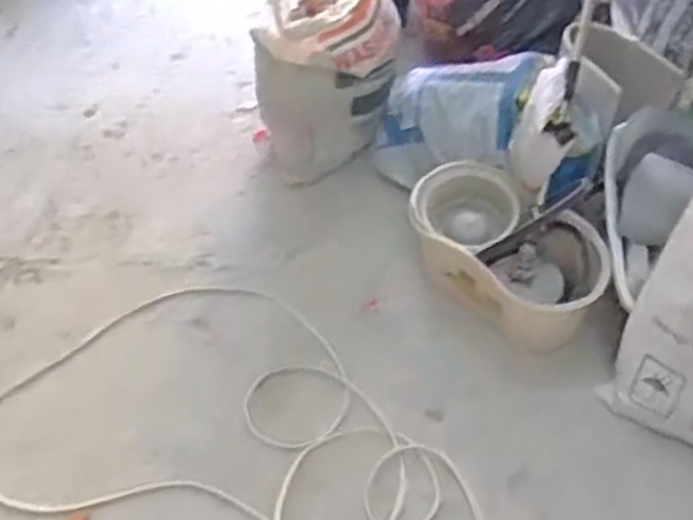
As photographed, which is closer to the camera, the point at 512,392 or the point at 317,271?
the point at 512,392

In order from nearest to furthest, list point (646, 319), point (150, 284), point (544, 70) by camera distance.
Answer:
point (646, 319)
point (544, 70)
point (150, 284)

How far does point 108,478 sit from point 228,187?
33.36 inches

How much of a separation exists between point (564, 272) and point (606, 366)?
0.737ft

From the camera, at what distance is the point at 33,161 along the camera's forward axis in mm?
2545

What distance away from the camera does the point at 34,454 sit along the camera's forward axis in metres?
1.763

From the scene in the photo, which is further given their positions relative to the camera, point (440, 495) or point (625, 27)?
point (625, 27)

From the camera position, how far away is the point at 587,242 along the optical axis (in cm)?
182.4

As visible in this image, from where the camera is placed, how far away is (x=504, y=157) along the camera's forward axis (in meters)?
1.909

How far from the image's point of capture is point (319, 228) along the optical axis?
2219mm

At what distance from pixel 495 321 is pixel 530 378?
0.541 feet

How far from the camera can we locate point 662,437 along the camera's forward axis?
1673 mm

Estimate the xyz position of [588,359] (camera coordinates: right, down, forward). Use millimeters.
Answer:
(501, 205, 1761)

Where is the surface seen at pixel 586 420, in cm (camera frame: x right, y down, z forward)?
(48.3, 32.3, 170.7)

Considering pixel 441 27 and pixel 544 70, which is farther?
pixel 441 27

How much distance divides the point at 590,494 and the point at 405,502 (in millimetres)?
357

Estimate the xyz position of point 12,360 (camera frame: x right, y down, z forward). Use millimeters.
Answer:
(-704, 220, 1990)

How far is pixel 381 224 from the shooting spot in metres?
2.244

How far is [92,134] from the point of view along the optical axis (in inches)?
100.27

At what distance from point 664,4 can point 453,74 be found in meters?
0.563

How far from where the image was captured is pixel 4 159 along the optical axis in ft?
8.448

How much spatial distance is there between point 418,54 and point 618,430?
1.475m

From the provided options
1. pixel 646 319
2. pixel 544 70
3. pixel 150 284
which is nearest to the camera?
pixel 646 319
